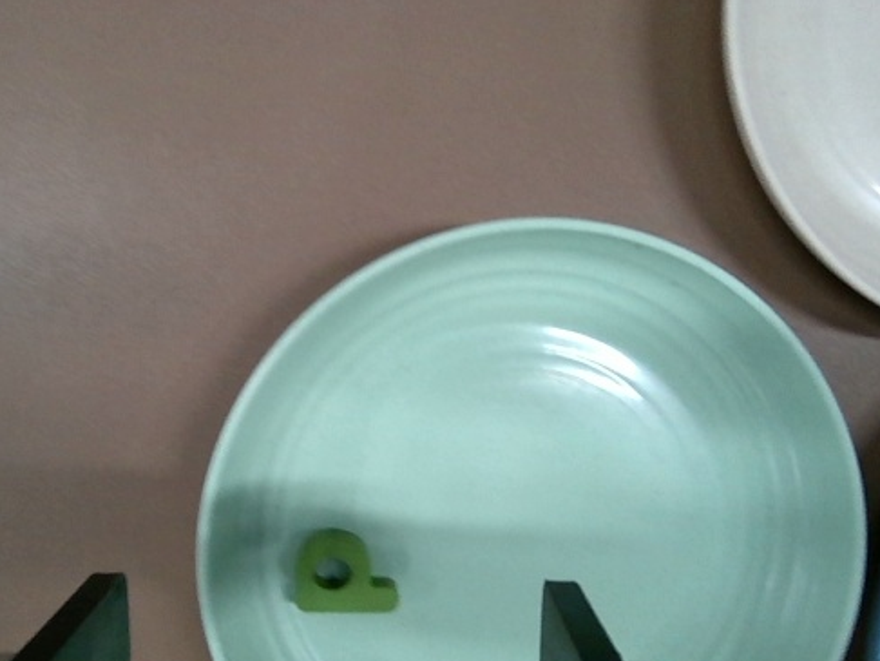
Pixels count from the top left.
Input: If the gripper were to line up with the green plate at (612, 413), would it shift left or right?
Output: right
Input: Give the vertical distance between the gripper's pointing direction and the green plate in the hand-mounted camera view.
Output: 3.6 centimetres up
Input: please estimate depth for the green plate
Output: 22.4 centimetres
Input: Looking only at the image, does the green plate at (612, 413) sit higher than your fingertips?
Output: yes
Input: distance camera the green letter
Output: 22.2 centimetres
